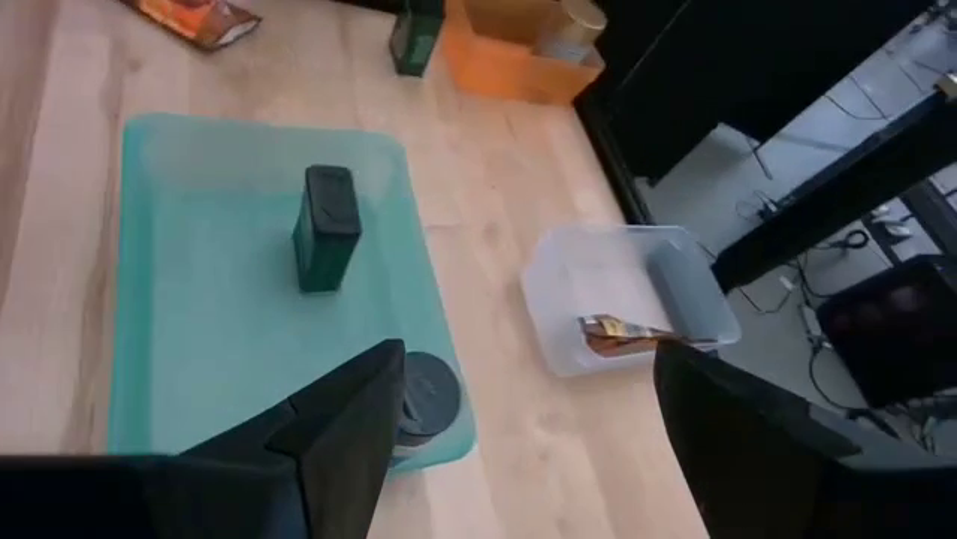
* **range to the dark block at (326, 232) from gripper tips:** 8.9 inches
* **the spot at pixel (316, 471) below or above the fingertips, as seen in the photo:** below
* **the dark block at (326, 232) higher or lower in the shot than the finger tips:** higher
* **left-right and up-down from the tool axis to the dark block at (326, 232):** left by 4.3 inches; down by 1.1 inches
